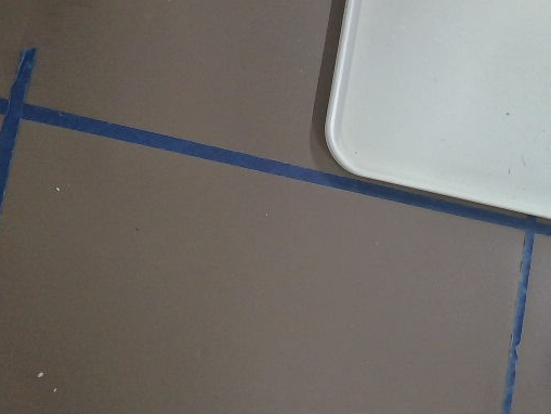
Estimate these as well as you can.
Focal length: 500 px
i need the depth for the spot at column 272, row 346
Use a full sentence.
In camera coordinates, the spot at column 272, row 346 has a depth of 35 centimeters.
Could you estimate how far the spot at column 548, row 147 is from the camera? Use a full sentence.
The spot at column 548, row 147 is at a depth of 43 centimeters.
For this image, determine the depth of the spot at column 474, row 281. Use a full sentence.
From the viewpoint of this photo, the spot at column 474, row 281 is 40 centimeters away.
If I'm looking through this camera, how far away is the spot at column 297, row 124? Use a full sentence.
In camera coordinates, the spot at column 297, row 124 has a depth of 36 centimeters.
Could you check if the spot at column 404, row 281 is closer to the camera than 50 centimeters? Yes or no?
Yes
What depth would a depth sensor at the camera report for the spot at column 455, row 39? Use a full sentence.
The estimated depth of the spot at column 455, row 39 from the camera is 40 centimeters.
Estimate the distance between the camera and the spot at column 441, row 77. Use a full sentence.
The spot at column 441, row 77 is at a depth of 40 centimeters.
